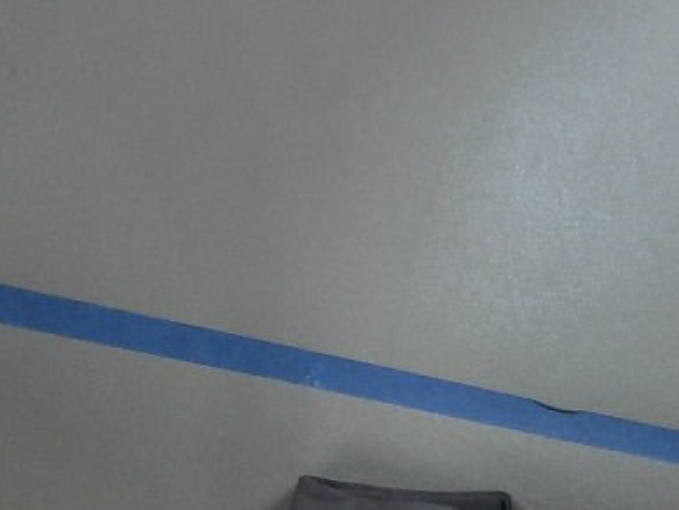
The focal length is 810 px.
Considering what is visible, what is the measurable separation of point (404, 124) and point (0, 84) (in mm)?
116

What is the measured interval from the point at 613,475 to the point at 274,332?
0.346ft

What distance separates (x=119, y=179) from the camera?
231 mm

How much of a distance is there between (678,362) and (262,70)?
0.155 meters

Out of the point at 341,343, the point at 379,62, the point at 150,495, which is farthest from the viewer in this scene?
the point at 379,62

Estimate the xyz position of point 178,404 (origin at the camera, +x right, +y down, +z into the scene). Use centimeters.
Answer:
(-4.2, 3.9, 21.1)

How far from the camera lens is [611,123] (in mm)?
270

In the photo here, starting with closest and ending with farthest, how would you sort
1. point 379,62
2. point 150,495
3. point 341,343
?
point 150,495 < point 341,343 < point 379,62

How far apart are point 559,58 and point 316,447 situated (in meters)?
0.155

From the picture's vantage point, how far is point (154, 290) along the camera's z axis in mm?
221

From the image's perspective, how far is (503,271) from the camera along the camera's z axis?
242 millimetres

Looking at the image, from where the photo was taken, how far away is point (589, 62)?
27.8 cm

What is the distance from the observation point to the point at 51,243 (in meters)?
0.221

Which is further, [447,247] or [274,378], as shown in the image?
[447,247]

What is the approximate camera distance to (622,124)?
0.271 m

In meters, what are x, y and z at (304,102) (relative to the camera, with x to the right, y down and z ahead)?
(-0.010, -0.046, 0.251)

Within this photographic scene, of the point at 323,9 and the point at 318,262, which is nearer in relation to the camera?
the point at 318,262

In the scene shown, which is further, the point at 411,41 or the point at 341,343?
the point at 411,41

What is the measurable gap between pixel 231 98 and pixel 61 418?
0.104 meters

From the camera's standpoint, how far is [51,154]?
0.754 feet

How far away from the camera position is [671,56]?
0.286m

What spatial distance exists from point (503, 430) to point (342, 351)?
0.167 ft

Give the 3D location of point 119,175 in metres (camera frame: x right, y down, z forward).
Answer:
(-0.061, -0.022, 0.231)
